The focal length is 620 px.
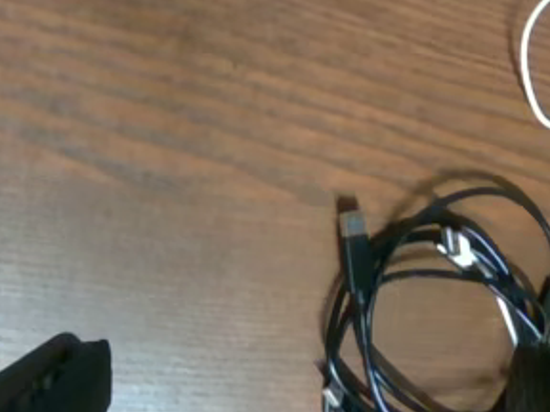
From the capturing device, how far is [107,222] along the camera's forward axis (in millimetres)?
288

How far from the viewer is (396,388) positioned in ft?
1.114

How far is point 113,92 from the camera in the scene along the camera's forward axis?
0.923 ft

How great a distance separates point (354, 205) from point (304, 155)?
0.038 metres

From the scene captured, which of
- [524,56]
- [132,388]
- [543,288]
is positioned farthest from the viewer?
[543,288]

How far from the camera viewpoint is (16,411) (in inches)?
3.17

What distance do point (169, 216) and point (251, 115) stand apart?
6.2 centimetres

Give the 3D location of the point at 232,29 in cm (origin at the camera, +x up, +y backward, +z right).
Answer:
(8.4, -29.2, -2.0)

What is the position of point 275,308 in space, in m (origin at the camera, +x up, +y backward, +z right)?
(-0.050, -0.316, 0.001)

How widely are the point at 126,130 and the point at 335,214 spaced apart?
0.363 feet

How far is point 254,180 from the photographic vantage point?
11.99 inches

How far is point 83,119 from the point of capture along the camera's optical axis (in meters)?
0.279

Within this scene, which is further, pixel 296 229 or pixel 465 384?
pixel 465 384

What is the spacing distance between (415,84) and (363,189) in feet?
0.205

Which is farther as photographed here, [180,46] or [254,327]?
[254,327]

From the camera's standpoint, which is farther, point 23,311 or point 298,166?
point 298,166

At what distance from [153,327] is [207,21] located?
0.146m

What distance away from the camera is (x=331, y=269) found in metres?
0.322

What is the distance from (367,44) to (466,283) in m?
0.143

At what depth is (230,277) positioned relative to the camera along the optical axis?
0.307 meters

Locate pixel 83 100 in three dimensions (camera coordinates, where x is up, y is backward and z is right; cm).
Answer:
(4.7, -27.8, -8.5)

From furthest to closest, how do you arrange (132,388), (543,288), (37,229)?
(543,288) > (132,388) > (37,229)

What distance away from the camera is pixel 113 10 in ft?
0.907
